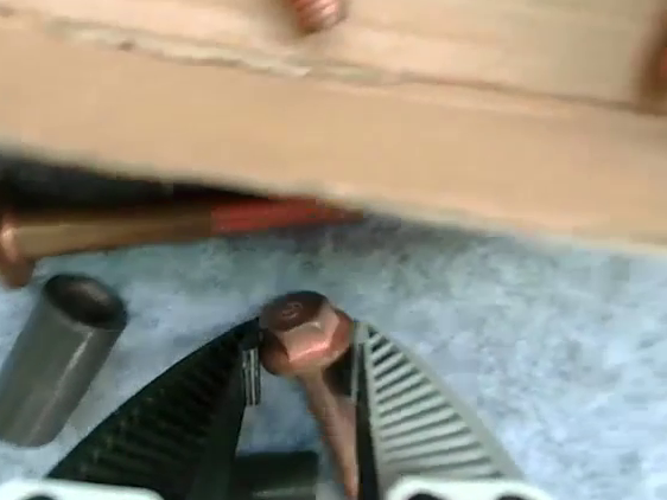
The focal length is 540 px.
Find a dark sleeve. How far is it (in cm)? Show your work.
Position in the image: (56, 356)
Edges: (12, 443), (98, 279)
Size in pixels = sqrt((98 - 12)^2 + (443 - 279)^2) = 185 px
Actual size: about 4.1 cm
Distance from the camera = focal length * actual size / size in pixels = 540 * 4.1 / 185 = 12.0 cm
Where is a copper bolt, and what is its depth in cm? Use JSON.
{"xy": [311, 364], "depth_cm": 10.7}
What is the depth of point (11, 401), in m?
0.118
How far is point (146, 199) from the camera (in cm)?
11.2
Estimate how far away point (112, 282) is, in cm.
12.1
